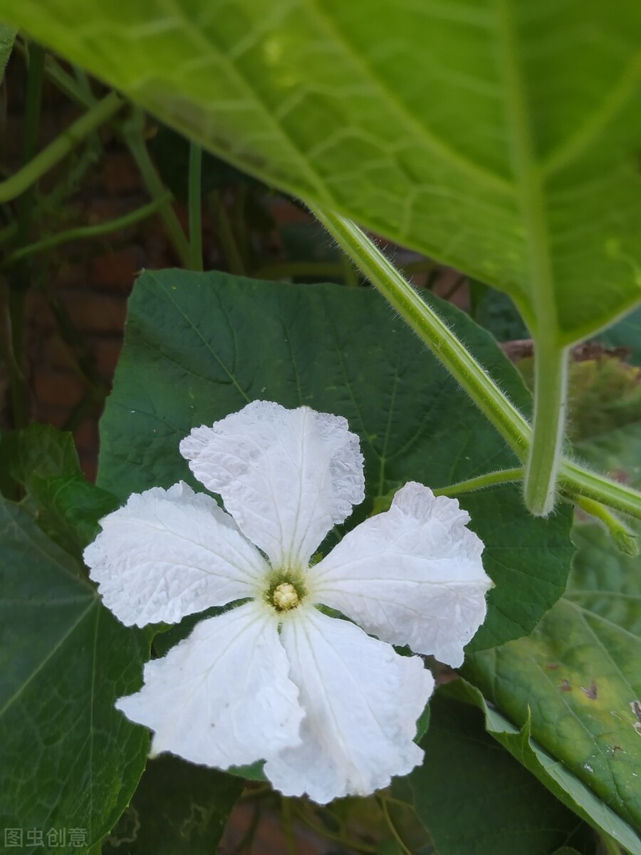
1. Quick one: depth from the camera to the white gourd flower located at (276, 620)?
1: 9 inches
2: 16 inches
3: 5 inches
1
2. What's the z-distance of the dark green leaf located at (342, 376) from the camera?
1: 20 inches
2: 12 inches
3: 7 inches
2
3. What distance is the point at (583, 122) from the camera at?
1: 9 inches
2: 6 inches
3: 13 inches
2
